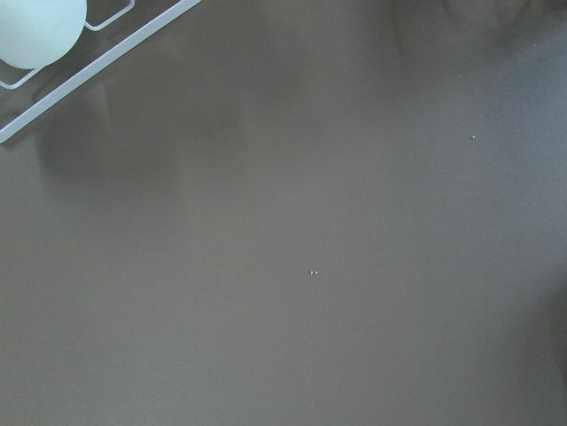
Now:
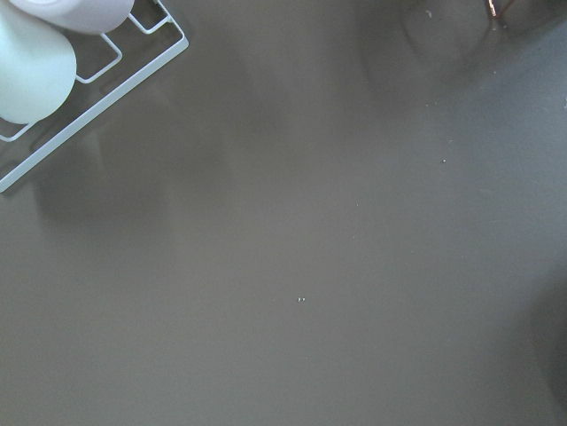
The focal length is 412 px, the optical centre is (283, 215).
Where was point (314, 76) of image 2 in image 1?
[340, 37]
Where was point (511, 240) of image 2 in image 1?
[536, 224]
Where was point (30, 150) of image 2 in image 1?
[33, 100]
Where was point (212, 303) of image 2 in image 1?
[220, 273]
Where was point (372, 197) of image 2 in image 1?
[394, 171]
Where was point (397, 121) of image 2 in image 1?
[426, 91]
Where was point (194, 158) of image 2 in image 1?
[208, 119]
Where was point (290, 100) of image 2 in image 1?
[313, 62]
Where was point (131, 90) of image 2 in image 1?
[143, 40]
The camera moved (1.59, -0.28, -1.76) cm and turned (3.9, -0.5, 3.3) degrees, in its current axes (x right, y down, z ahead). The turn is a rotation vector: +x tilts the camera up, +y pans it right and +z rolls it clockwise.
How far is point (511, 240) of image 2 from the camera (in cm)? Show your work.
Match in image 1: (536, 224)
Lens distortion: small
With the camera's turn undone = (536, 224) rotated by (-3.9, 0.5, -3.3) degrees = (543, 237)
Disparity in x = 543 - 511 = 32 px
Pixels from centre = 543 - 283 = 260 px
Depth = (focal length * move right - pixels from centre * move ahead) / disparity = (412 * 1.59 - 260 * (-1.76)) / 32 = (655.08 - (-457.6)) / 32 = 1112.68 / 32 = 34.8 cm
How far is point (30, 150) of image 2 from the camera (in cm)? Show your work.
Match in image 1: (33, 100)
Lens distortion: small
With the camera's turn undone = (33, 100) rotated by (-3.9, 0.5, -3.3) degrees = (36, 144)
Disparity in x = 36 - 30 = 6 px, too small to triangulate
Depth ≈ 38.6 cm
